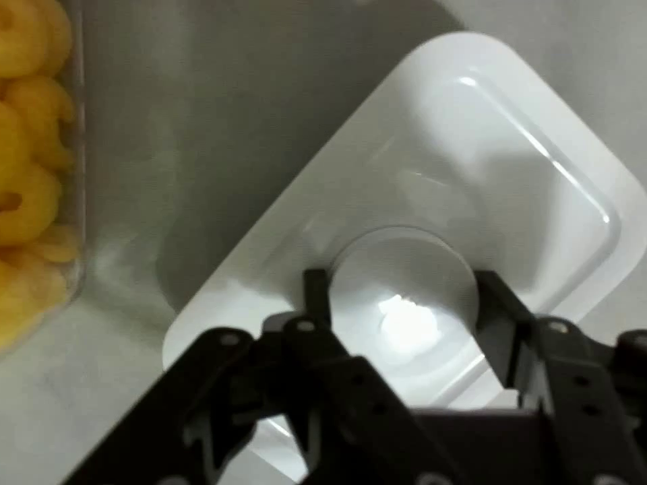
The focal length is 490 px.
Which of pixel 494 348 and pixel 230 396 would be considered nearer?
pixel 230 396

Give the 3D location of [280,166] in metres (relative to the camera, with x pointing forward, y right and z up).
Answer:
(0.206, -0.018, 0.032)

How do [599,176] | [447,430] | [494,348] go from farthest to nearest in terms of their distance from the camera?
1. [599,176]
2. [494,348]
3. [447,430]

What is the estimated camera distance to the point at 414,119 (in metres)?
0.183

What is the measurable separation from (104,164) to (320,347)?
141 millimetres

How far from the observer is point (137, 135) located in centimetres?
20.3

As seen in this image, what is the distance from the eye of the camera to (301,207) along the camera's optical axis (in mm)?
186

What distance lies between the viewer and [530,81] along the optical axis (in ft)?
0.591

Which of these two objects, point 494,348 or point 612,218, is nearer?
point 494,348

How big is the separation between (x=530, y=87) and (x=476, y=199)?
0.044m

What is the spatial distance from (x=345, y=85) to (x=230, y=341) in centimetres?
12.4

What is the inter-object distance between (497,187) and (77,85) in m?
0.171

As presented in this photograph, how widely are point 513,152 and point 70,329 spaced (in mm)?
205

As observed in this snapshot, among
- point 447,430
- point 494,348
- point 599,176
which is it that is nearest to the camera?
point 447,430

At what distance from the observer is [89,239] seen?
213 mm

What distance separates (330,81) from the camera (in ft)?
0.650

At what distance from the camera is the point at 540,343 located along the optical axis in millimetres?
118

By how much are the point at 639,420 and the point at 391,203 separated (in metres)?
0.106

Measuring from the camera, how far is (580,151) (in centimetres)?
19.0

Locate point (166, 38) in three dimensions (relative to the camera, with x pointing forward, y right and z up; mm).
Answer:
(194, -62, 80)

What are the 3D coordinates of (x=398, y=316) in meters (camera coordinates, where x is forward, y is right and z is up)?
(0.192, 0.029, -0.029)

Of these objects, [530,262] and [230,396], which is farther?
[530,262]

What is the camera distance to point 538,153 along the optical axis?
7.55 inches
